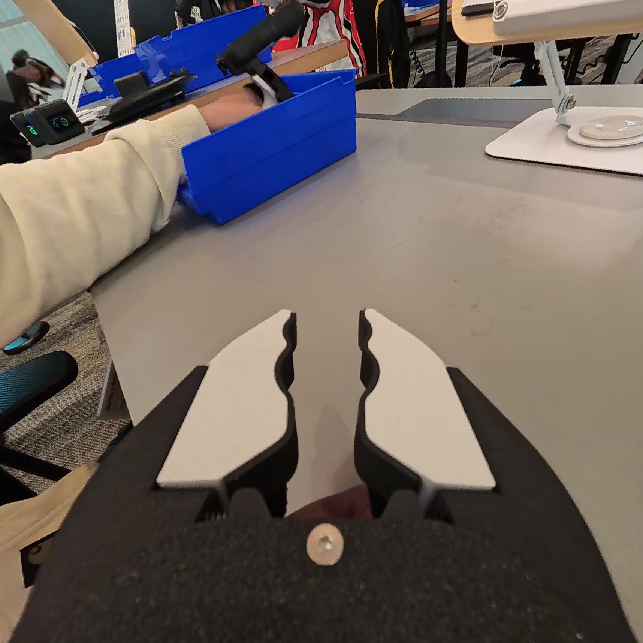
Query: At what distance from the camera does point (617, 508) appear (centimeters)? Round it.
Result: around 13 centimeters
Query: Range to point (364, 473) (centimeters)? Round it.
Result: around 7 centimeters
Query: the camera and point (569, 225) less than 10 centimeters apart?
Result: nope
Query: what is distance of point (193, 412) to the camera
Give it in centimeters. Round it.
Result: around 8 centimeters
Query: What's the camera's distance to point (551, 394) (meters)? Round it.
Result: around 0.17 meters
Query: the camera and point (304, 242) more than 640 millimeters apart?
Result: nope
